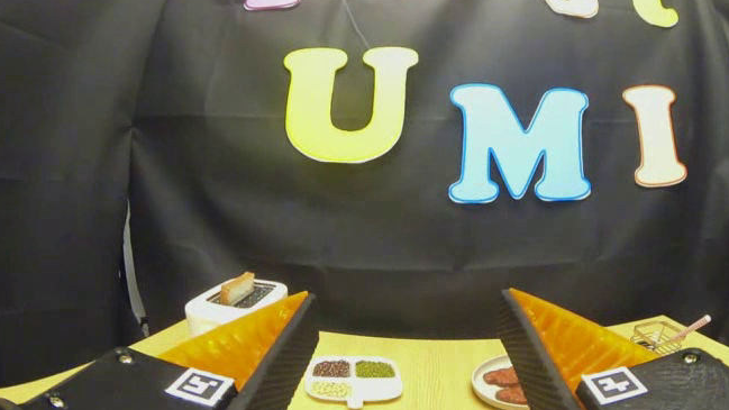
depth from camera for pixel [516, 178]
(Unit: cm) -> Approx. 75.7 cm
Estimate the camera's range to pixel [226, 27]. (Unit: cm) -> Approx. 83.1 cm
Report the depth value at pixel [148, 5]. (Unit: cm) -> Approx. 79.8 cm
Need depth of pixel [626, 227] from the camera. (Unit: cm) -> Approx. 72.0 cm
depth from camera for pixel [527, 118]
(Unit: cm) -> Approx. 75.0 cm
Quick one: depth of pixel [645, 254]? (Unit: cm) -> Approx. 71.4 cm
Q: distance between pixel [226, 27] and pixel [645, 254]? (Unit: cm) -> Approx. 128.1 cm
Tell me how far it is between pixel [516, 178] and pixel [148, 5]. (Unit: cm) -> Approx. 115.6 cm
